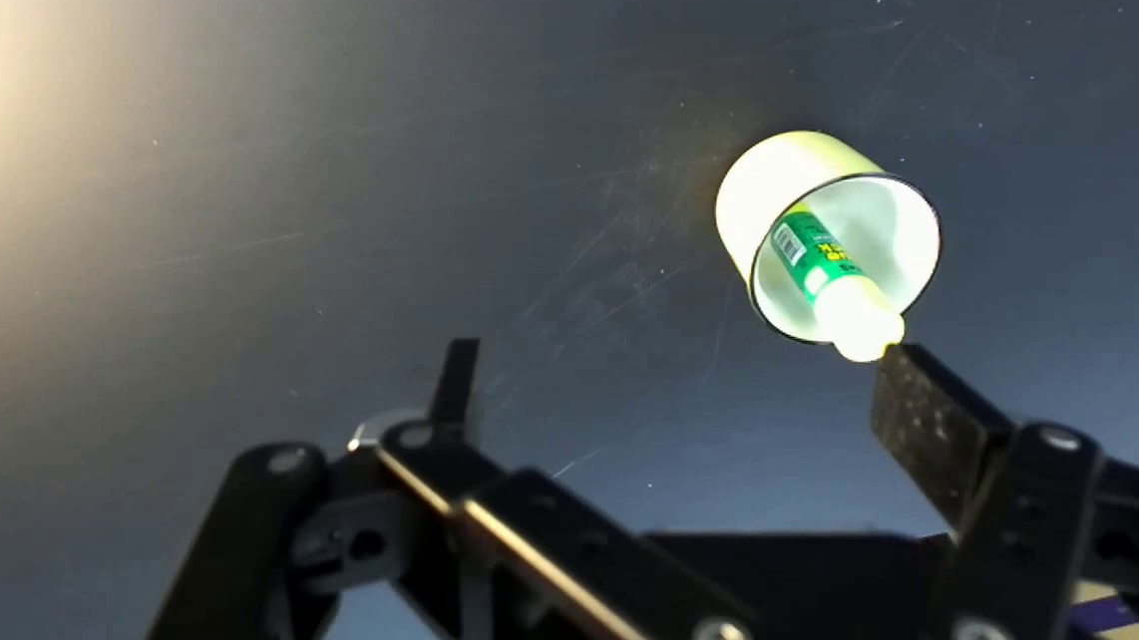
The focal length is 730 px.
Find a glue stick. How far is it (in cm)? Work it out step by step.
Position in the image: (856, 314)
Edges: (810, 302), (857, 265)
Size in pixels = √((857 - 810)² + (302 - 265)²) = 60 px
Physical size ≈ 2.8 cm
Distance from the camera = focal length × physical size / size in pixels = 730 × 2.8 / 60 = 34.1 cm
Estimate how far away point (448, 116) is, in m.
0.398
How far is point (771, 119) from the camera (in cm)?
40.8
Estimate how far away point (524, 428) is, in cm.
50.1
